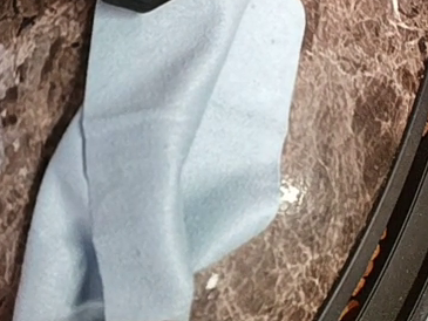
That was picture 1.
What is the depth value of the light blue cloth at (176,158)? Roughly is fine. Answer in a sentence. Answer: The estimated depth of the light blue cloth at (176,158) from the camera is 9 cm.
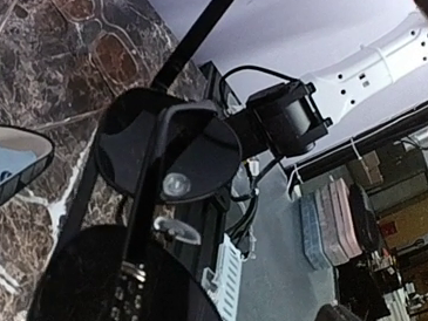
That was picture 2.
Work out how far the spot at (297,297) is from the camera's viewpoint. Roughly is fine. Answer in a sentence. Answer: From the viewpoint of this photo, the spot at (297,297) is 61 cm away.
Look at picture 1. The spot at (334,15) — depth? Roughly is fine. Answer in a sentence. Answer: The z-distance from the camera to the spot at (334,15) is 14 cm.
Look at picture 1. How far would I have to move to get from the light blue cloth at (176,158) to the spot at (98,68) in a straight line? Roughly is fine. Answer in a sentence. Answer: distance from the light blue cloth at (176,158) to the spot at (98,68) is roughly 3 cm
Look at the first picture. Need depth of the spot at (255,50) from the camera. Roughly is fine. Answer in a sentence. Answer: By my estimate, the spot at (255,50) is 12 cm from the camera.
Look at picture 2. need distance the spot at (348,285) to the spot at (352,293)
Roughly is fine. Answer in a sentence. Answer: From the spot at (348,285) to the spot at (352,293) it is 12 cm.
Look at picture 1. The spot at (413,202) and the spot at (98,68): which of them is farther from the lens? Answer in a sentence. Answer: Between the spot at (413,202) and the spot at (98,68), the greater distance from the camera belongs to the spot at (413,202).
